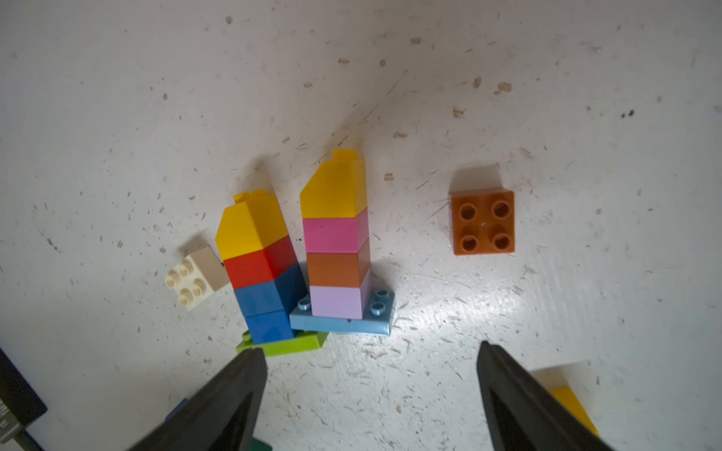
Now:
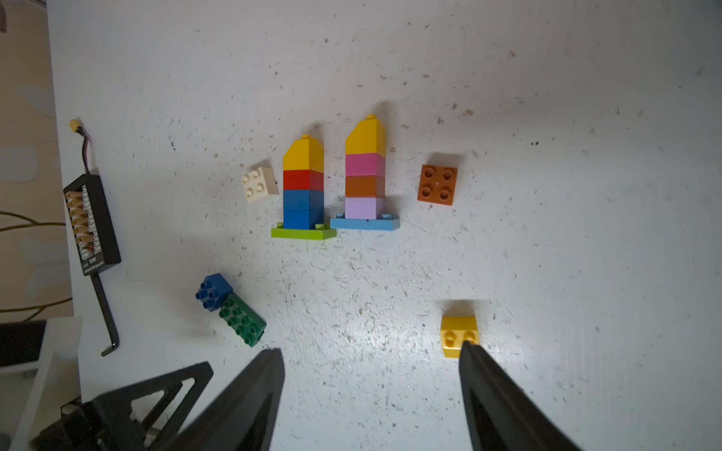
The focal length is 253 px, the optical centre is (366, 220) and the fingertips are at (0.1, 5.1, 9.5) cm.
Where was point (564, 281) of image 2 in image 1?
[702, 316]
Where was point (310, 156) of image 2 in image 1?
[257, 226]
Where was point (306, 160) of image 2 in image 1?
[253, 234]
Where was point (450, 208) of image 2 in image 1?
[509, 253]
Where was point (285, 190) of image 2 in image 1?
[236, 290]
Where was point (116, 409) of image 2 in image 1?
out of view
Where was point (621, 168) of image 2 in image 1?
out of view
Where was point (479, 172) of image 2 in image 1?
[540, 181]
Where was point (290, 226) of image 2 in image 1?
[262, 340]
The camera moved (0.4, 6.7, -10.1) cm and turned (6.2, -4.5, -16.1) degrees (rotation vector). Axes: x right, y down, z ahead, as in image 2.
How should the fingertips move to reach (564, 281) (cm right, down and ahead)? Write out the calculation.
Match in image 1: (702, 316)
Lens distortion: small
Corrected for the turn = (702, 316) rotated by (-6.2, 4.5, 16.1) degrees = (739, 476)
Parallax in y = 476 − 281 = 195 px
Pixels from centre = 476 − 220 = 256 px
Depth = (focal length × move down − pixels from centre × move ahead) / parallax = (253 × 6.7 − 256 × (-10.1)) / 195 = (1695.1 − (-2585.6)) / 195 = 4280.7 / 195 = 22.0 cm
Right of the camera ≈ 17.2 cm
Down from the camera ≈ 5.0 cm
Offset = (right, down, depth) − fingertips = (17.2, 5.0, 22.0) − (0.1, 5.1, 9.5) = (17.1, -0.1, 12.5) cm
Between the fingers? no
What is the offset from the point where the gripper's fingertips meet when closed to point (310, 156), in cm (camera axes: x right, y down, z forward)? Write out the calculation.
Match in image 1: (257, 226)
Lens distortion: small
Corrected for the turn = (257, 226) rotated by (-6.2, 4.5, 16.1) degrees = (278, 226)
Parallax in y = 226 − 156 = 70 px
Pixels from centre = 226 − 220 = 6 px
Depth = (focal length × move down − pixels from centre × move ahead) / parallax = (253 × 6.7 − 6 × (-10.1)) / 70 = (1695.1 − (-60.6)) / 70 = 1755.7 / 70 = 25.1 cm
Right of the camera ≈ -5.5 cm
Down from the camera ≈ -6.0 cm
Offset = (right, down, depth) − fingertips = (-5.5, -6.0, 25.1) − (0.1, 5.1, 9.5) = (-5.6, -11.1, 15.6) cm
Between the fingers? no
